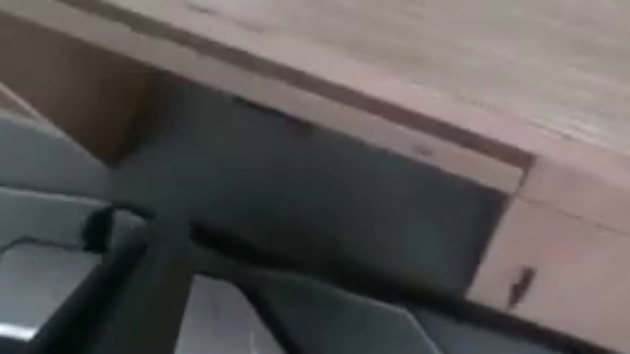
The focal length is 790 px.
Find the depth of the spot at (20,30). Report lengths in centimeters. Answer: 83.8 centimetres.
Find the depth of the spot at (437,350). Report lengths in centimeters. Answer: 101.7 centimetres.
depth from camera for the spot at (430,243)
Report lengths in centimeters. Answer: 103.2 centimetres.
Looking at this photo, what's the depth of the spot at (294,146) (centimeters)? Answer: 108.1 centimetres.
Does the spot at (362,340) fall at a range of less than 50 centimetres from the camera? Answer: No.
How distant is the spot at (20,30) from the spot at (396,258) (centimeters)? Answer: 49.8 centimetres.
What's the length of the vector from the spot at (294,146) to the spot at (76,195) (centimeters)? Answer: 29.3 centimetres.
